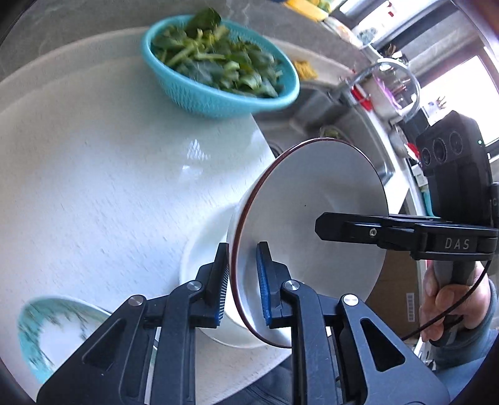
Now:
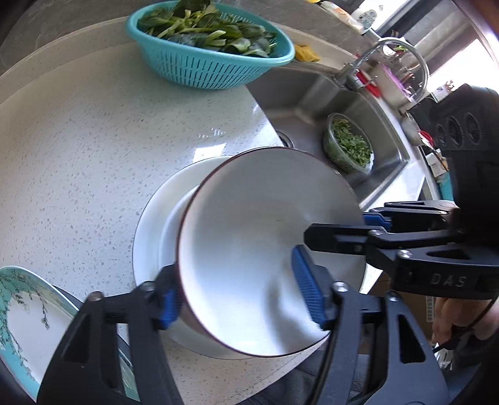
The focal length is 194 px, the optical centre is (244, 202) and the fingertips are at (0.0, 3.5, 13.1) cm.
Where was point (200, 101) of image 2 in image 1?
[211, 130]
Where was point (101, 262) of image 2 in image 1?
[135, 281]
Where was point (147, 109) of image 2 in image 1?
[163, 137]
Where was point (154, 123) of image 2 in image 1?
[171, 152]
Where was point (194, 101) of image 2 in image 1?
[206, 130]
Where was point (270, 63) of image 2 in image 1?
[279, 103]
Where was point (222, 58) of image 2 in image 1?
[237, 99]
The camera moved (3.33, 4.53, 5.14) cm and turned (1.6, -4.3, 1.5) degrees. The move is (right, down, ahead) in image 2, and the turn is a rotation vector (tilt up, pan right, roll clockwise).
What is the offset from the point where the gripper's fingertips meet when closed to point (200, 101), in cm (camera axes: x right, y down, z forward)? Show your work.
In image 1: (211, 130)
Lens distortion: too large to triangulate
Depth: about 27.2 cm
Right of the camera: about -7.0 cm
Down from the camera: about -16.1 cm
From the fingertips = (right, down, depth) - fingertips = (-7.0, -16.1, 27.2) - (0.0, 3.5, 13.1) = (-7.0, -19.6, 14.1) cm
Between the fingers? no
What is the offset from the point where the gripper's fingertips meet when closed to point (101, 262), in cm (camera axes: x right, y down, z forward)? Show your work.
In image 1: (135, 281)
Lens distortion: too large to triangulate
Depth: about 15.9 cm
Right of the camera: about -15.4 cm
Down from the camera: about 6.5 cm
From the fingertips = (right, down, depth) - fingertips = (-15.4, 6.5, 15.9) - (0.0, 3.5, 13.1) = (-15.4, 3.0, 2.8) cm
Between the fingers? no
